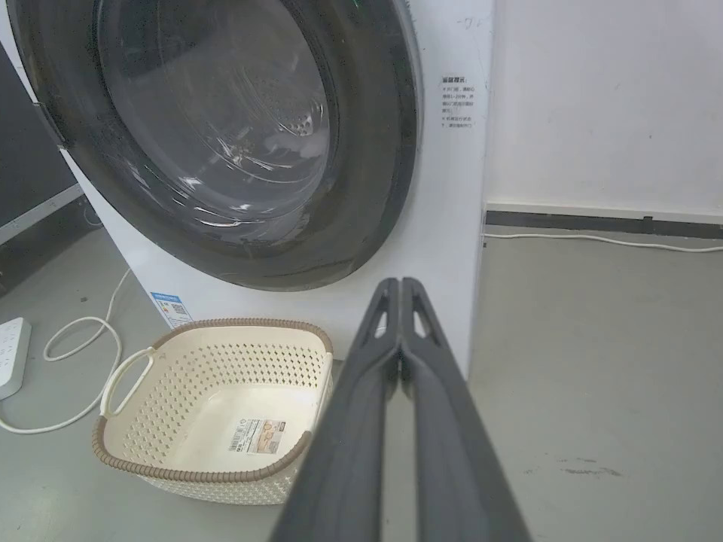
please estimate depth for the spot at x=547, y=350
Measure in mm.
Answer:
The depth is 669 mm.
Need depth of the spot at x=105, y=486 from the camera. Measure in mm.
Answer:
Around 590 mm.
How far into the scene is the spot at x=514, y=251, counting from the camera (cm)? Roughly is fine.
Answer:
Roughly 91 cm.
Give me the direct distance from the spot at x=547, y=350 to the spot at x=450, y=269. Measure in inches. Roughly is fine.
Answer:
roughly 14 in
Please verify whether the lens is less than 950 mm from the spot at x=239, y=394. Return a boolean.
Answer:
true
